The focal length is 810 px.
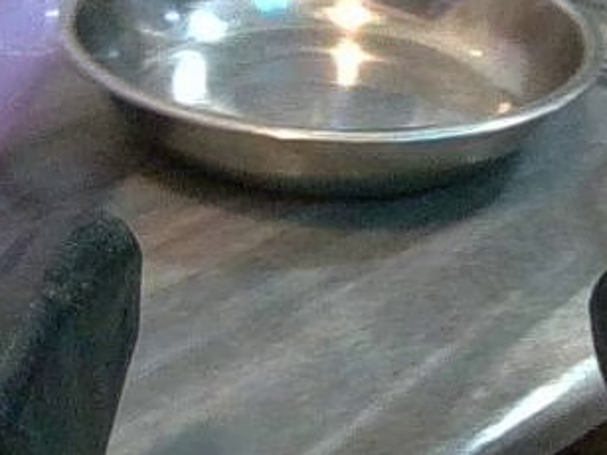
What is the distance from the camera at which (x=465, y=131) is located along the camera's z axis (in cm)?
19.0

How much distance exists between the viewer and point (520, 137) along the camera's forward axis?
203 millimetres

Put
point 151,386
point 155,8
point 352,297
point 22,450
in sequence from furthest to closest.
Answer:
point 155,8
point 352,297
point 151,386
point 22,450

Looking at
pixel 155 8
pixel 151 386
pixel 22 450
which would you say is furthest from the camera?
pixel 155 8

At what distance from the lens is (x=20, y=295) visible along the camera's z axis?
75 millimetres

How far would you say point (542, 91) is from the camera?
24.8 cm

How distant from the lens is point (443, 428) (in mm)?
150

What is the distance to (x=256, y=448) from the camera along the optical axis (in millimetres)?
144

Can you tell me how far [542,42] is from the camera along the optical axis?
0.26 meters

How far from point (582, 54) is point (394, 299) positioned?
10.9 cm

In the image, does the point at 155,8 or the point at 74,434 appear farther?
the point at 155,8

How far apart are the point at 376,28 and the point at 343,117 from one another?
0.06 m

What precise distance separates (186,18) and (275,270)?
0.377 feet

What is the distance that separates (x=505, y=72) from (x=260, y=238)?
0.387ft

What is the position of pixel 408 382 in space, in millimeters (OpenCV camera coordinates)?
(21, 31, 159)

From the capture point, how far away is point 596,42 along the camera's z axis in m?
0.24

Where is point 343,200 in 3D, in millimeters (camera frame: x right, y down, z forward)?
(10, -7, 208)

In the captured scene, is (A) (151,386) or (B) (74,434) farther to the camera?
(A) (151,386)

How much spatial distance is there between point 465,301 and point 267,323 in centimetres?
4.5

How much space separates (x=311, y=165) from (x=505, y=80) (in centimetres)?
9.9

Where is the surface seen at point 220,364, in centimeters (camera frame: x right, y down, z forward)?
(-1.6, 2.7, 16.0)

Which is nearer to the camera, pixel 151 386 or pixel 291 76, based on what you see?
pixel 151 386

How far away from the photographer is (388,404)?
0.15m
